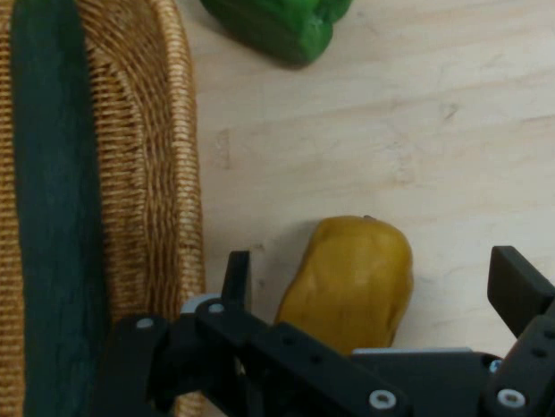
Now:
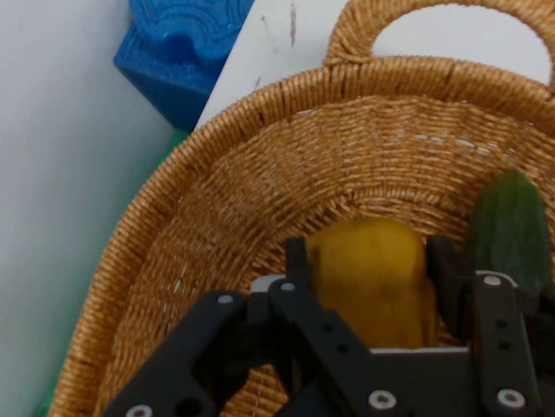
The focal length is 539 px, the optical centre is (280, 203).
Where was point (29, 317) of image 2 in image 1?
out of view
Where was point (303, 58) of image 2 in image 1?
out of view
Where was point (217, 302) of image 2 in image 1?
on the gripper
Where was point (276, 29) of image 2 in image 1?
out of view
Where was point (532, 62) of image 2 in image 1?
out of view
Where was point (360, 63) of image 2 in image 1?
out of view
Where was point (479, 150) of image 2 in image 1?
out of view
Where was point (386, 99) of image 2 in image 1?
out of view
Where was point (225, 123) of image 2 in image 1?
out of view
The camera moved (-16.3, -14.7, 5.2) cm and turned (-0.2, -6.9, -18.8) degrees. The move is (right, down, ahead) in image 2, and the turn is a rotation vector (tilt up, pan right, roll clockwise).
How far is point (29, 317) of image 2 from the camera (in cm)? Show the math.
Same point in image 1: out of view, so can't triangulate
Estimated depth ≈ 53.0 cm
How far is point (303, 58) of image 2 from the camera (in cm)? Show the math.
Same point in image 1: out of view, so can't triangulate
Estimated depth ≈ 35.2 cm
